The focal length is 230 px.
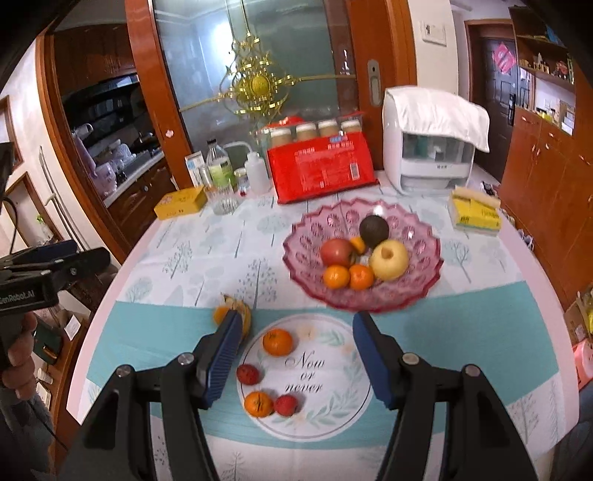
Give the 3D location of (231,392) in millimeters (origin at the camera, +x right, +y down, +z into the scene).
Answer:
(-99, 207, 286)

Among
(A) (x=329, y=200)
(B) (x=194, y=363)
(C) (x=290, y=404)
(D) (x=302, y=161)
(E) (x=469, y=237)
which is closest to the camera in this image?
(B) (x=194, y=363)

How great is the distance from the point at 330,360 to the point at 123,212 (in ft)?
5.20

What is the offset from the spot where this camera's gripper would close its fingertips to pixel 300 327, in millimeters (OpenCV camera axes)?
(4, 82, 224)

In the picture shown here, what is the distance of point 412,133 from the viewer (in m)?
0.41

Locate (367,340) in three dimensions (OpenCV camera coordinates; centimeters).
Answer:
(3.2, 3.9, 9.5)

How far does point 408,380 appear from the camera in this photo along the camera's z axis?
0.217 ft

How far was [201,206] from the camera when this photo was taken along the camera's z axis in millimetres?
687

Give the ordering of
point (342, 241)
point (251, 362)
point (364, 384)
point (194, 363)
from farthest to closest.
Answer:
point (342, 241), point (251, 362), point (364, 384), point (194, 363)

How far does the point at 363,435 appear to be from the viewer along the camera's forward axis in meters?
0.22

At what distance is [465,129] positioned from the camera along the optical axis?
380mm

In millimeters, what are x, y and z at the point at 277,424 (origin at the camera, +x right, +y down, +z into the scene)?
(-28, 234, 245)

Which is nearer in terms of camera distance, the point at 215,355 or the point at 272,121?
the point at 215,355

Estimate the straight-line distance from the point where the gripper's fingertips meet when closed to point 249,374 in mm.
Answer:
212

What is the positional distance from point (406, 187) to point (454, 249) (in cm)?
23.2

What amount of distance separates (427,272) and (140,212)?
175.2 cm

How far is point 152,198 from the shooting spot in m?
1.49

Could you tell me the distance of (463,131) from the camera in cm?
38.3

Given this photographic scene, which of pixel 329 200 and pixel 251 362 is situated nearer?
pixel 251 362

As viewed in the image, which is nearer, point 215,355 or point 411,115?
point 215,355

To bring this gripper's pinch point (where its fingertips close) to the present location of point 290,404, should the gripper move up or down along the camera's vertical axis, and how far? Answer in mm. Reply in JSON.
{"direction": "down", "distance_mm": 154}

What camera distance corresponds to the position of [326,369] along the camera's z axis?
29.7 centimetres

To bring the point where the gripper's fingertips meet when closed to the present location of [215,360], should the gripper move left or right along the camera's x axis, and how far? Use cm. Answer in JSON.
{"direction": "left", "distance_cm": 3.3}

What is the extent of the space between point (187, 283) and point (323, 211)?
33.4cm

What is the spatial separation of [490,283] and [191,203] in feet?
2.71

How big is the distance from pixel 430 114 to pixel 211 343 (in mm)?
592

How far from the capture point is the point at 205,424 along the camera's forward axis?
0.25 m
